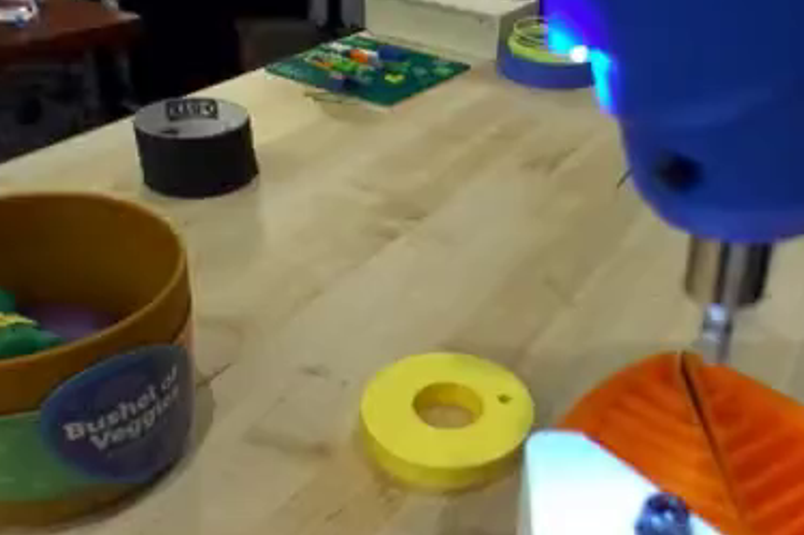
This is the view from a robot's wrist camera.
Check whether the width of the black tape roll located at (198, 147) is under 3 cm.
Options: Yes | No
No

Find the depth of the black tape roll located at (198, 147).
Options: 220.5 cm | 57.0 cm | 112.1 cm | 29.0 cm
57.0 cm

